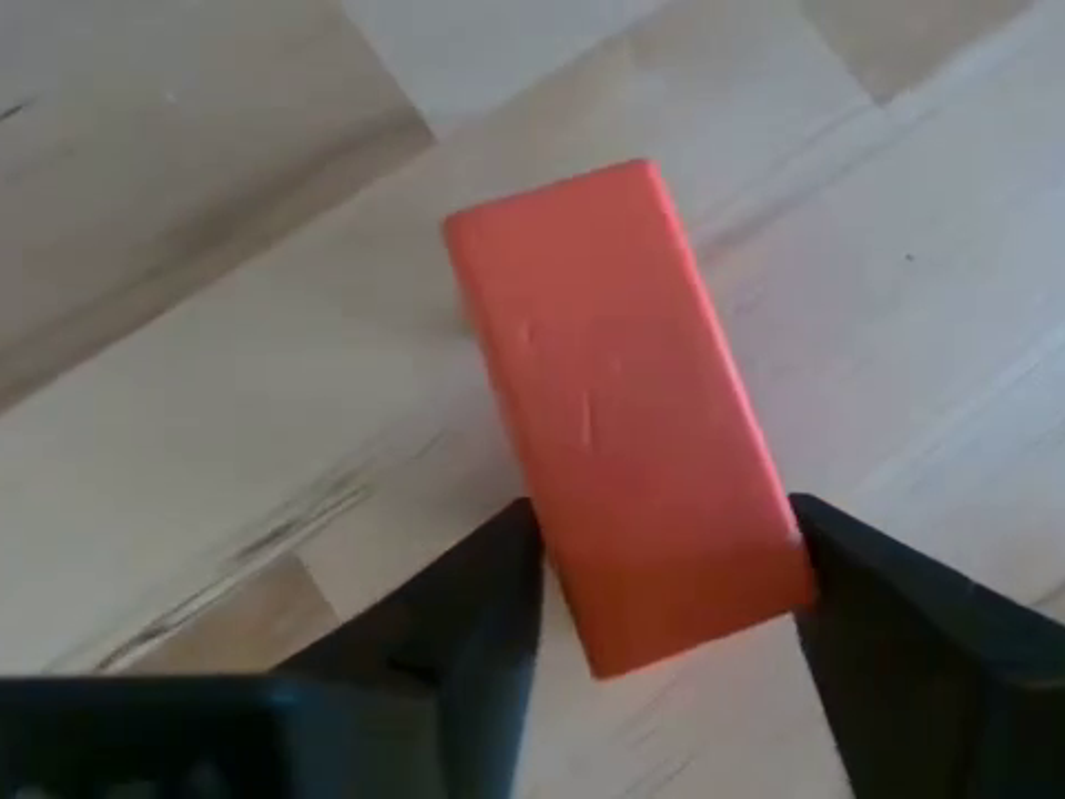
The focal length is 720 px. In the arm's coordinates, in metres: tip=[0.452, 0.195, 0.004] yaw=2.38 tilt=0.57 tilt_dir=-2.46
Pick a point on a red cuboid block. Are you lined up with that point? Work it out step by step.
Red cuboid block: pixel (624, 400)
Going straight down, the gripper lands at: (671, 523)
Offset right in the picture ≈ -0.010 m
Offset up in the picture ≈ 0.014 m
Picture right, in the arm's axes = (cos(yaw), sin(yaw)) = (cos(2.38), sin(2.38)) = (-0.724, 0.690)
Picture up, in the arm's axes = (-sin(yaw), cos(yaw)) = (-0.690, -0.724)
Move = offset right * picture right + offset up * picture up = -0.010 * (-0.724, 0.690) + 0.014 * (-0.690, -0.724) = (-0.002, -0.017) m
New position = tip + move = (0.452, 0.195) + (-0.002, -0.017) = (0.450, 0.178) m
Length of the move = sqrt((-0.002)^2 + (-0.017)^2) = 0.017 m
Lined up (within 0.02 m)? 0.017 < 0.02, so yes
